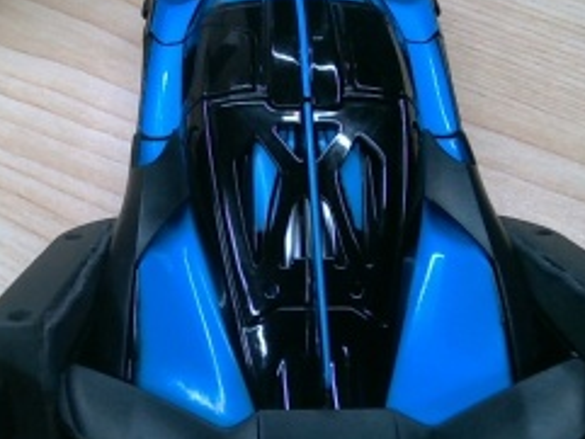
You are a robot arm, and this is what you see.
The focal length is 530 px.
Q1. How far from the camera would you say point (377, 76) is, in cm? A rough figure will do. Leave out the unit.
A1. 9

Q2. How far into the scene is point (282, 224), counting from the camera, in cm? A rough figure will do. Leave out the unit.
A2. 7

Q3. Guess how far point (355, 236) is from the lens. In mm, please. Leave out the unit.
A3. 76

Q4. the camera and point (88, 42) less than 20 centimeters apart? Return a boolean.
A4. true

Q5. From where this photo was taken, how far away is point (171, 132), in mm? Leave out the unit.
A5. 88

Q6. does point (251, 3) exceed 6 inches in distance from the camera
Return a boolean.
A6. false

